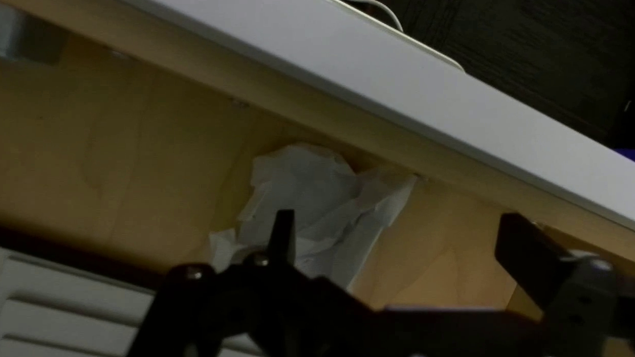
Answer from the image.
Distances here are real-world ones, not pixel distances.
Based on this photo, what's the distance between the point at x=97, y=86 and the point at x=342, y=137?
121 mm.
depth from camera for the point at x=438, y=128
108 mm.
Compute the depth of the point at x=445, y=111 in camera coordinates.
107 mm.
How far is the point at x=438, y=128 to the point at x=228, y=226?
132 mm.
